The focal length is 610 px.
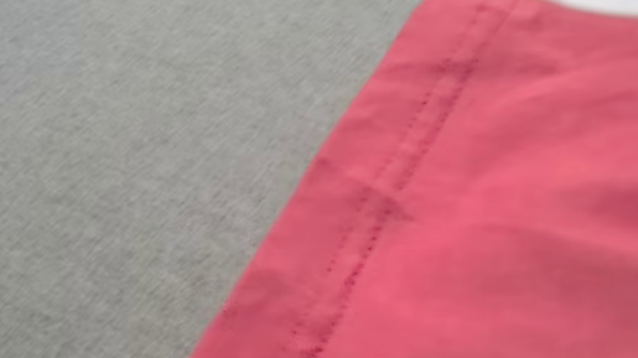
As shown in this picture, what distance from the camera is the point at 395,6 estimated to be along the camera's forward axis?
0.253m

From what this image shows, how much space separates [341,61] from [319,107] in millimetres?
26

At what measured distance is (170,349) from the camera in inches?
5.96

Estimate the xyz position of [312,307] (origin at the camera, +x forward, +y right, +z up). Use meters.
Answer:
(0.115, -0.001, -0.024)

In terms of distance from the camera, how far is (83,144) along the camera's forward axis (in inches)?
8.46

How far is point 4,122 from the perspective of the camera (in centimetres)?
23.1

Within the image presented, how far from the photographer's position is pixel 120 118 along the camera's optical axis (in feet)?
0.729

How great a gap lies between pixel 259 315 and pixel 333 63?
13.2cm

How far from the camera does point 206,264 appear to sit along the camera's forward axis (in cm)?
17.0

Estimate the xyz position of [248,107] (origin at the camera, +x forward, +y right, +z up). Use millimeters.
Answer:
(217, -24, 23)

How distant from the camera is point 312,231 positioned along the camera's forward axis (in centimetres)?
12.4

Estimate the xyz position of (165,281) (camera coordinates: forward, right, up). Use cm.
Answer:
(16.7, -4.3, -2.8)

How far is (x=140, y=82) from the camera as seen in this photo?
0.236 meters

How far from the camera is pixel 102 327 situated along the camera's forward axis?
0.159 metres

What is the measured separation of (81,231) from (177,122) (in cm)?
5.2
